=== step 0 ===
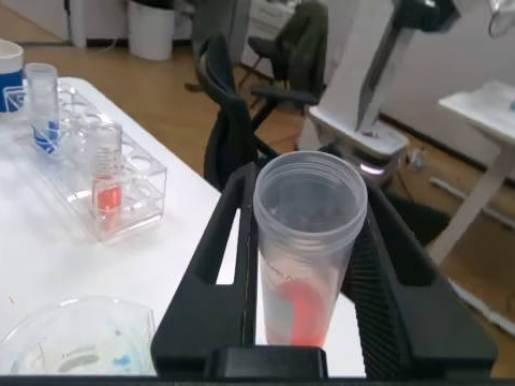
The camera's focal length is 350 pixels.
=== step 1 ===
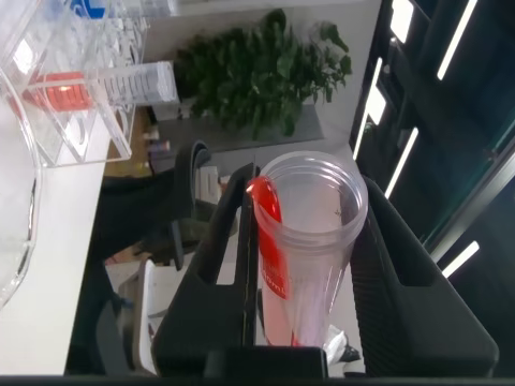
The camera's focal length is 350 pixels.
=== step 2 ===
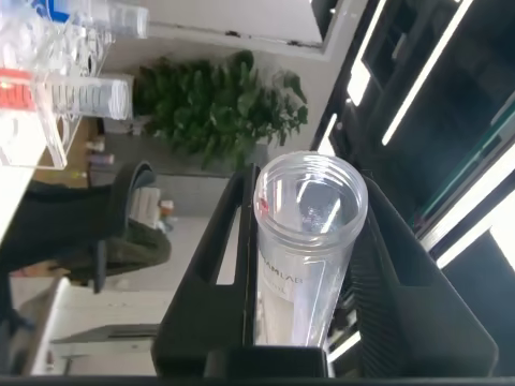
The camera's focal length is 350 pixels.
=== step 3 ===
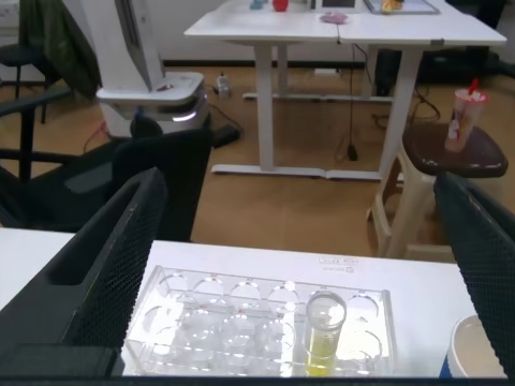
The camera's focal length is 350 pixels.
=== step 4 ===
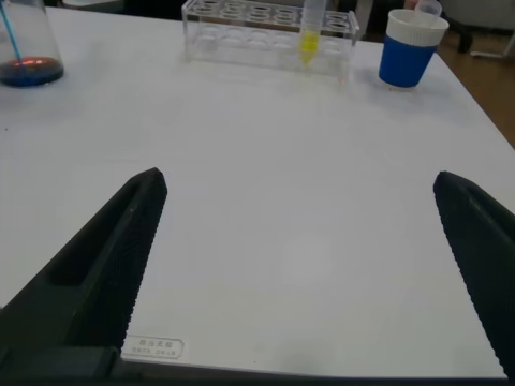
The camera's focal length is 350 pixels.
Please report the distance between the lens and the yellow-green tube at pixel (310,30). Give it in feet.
about 1.5 feet
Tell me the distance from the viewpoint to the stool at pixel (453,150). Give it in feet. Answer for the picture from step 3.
about 3.5 feet
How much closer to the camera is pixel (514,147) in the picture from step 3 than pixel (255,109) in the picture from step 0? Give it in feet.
2.3 feet
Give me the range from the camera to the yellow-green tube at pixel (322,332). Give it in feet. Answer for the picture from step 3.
about 0.8 feet
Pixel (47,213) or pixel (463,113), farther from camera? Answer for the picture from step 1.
pixel (463,113)
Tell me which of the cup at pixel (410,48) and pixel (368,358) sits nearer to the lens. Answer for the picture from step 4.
pixel (368,358)
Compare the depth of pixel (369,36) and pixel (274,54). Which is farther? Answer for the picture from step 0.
pixel (274,54)
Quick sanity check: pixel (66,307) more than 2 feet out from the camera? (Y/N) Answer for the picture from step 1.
N
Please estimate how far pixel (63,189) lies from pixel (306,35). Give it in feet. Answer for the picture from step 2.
about 8.1 feet
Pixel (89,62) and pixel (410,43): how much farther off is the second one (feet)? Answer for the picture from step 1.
about 10.3 feet
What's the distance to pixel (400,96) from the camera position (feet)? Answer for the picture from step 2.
about 10.9 feet
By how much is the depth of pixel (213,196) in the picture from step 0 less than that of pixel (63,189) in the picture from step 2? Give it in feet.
1.0 feet
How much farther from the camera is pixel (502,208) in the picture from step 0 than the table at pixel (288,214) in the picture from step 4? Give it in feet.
6.4 feet
